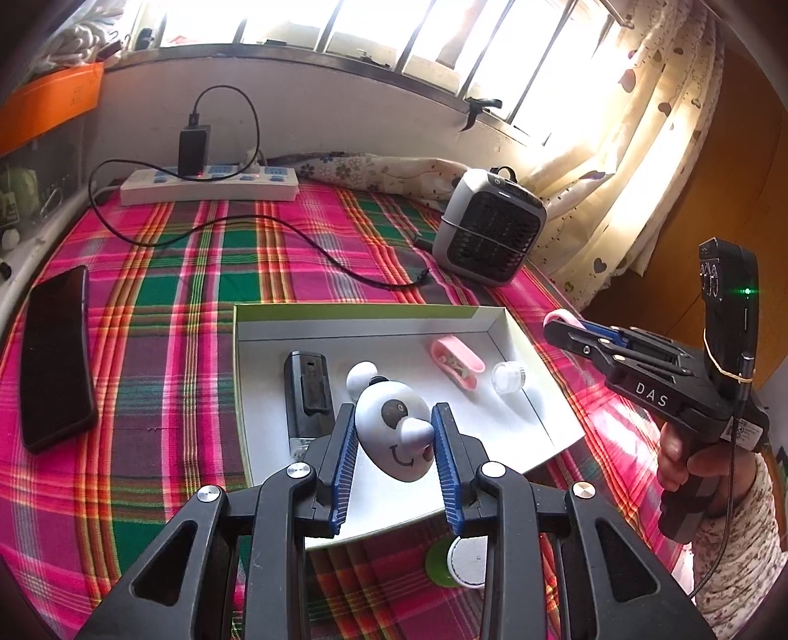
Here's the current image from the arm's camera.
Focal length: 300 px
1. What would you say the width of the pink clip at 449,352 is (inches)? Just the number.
1.1
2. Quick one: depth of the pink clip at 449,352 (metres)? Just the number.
0.236
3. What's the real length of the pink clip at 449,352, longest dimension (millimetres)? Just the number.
44
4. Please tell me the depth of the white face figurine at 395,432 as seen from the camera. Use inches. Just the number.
4.1
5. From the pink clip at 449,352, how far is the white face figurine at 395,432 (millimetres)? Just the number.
140
